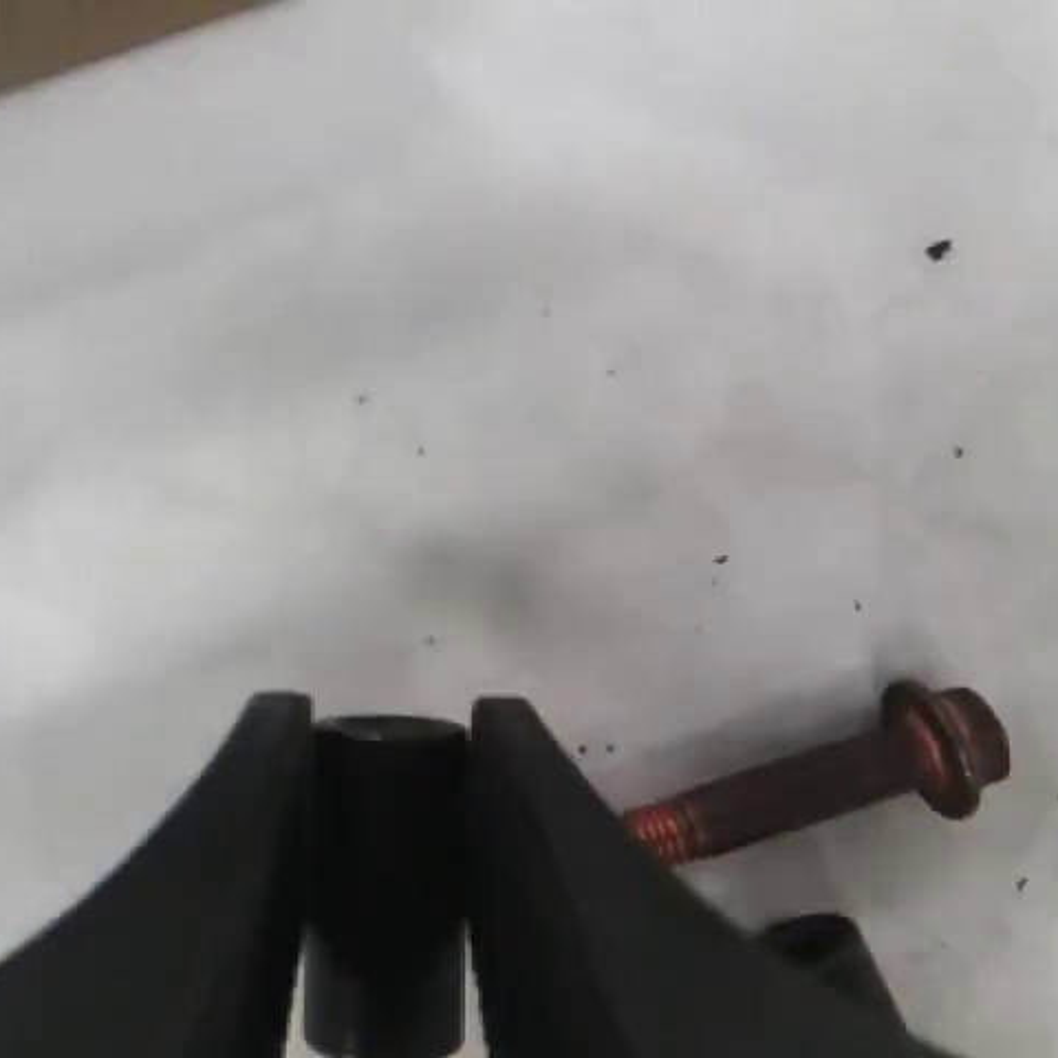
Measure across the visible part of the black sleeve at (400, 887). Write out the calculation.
Actual span ≈ 1.5 cm
Edges: (315, 885), (463, 889)
Apparent span = √((463 - 315)² + (889 - 885)²) = 148 px
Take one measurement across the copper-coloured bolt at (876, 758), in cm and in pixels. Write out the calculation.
Actual span ≈ 4.6 cm
Edges: (689, 789), (1007, 738)
Apparent span = √((1007 - 689)² + (789 - 738)²) = 322 px
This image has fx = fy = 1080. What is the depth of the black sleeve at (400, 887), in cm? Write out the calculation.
Distance = focal length · actual span / apparent span = 1080 · 1.5 / 148 = 10.9 cm
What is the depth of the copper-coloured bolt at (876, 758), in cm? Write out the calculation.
Distance = focal length · actual span / apparent span = 1080 · 4.6 / 322 = 15.4 cm
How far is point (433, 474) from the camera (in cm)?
16.8
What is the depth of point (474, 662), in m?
0.168
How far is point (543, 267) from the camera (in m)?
0.171
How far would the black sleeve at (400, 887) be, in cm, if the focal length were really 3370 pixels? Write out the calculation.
Distance = focal length · actual span / apparent span = 3370 · 1.5 / 148 = 34.2 cm
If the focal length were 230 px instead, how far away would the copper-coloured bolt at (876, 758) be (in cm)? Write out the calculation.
Distance = focal length · actual span / apparent span = 230 · 4.6 / 322 = 3.3 cm
